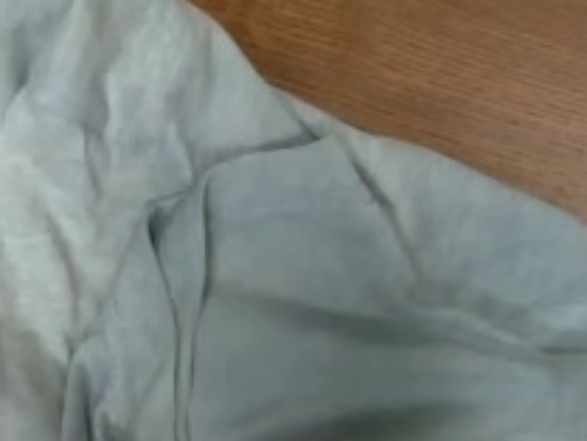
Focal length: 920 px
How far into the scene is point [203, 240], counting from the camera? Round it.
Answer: 27 cm
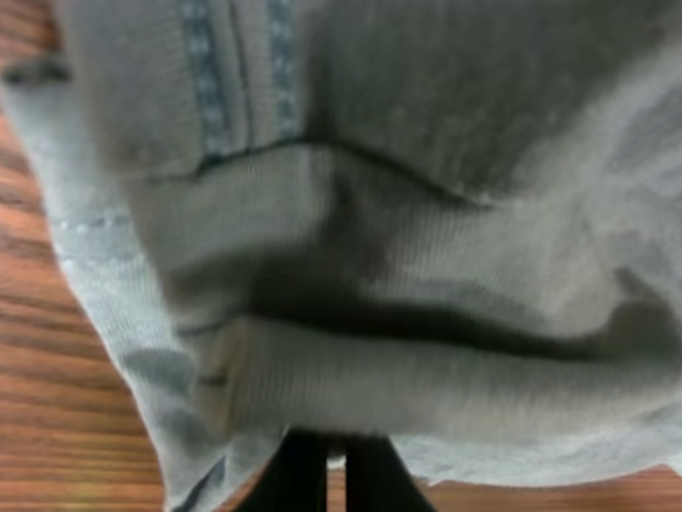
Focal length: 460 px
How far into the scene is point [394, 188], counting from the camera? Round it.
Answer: 6 cm
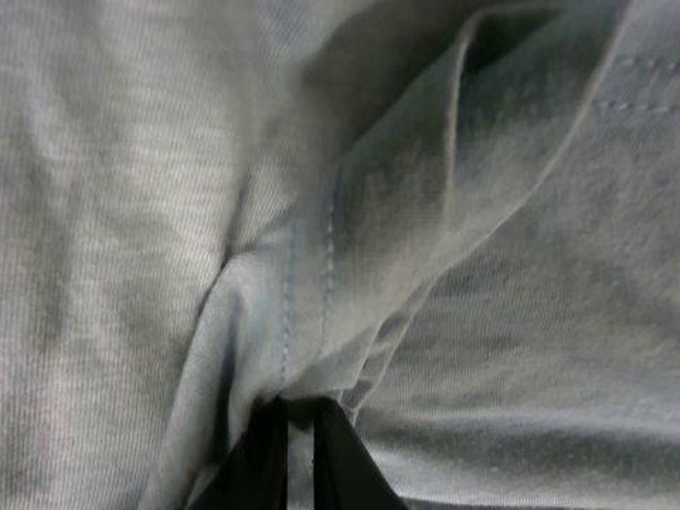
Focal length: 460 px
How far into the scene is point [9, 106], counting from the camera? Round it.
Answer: 6 cm
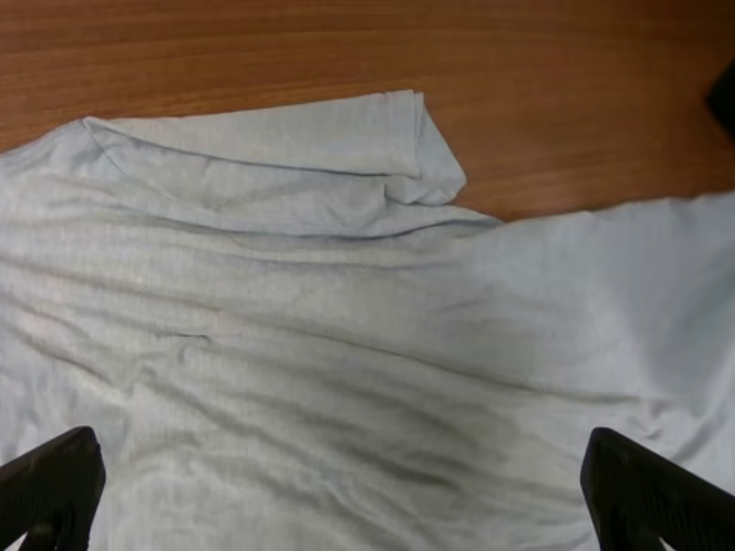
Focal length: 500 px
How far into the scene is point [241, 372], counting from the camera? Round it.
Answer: 30 cm
